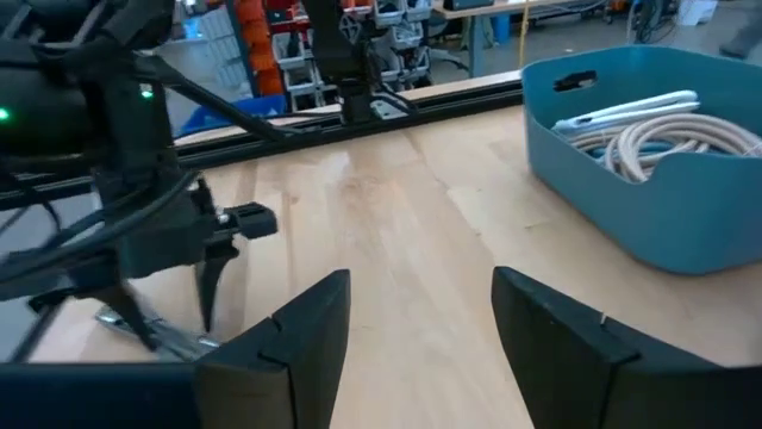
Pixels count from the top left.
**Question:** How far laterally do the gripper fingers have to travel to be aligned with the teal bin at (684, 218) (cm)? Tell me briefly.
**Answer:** Around 21.2cm right.

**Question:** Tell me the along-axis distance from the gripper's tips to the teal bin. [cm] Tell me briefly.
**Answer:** Something like 16.8cm.

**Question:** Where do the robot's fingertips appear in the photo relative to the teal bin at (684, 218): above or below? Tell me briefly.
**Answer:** In the photo, the robot's fingertips are below the teal bin at (684, 218).

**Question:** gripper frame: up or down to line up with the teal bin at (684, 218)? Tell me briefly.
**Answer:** Shift down.

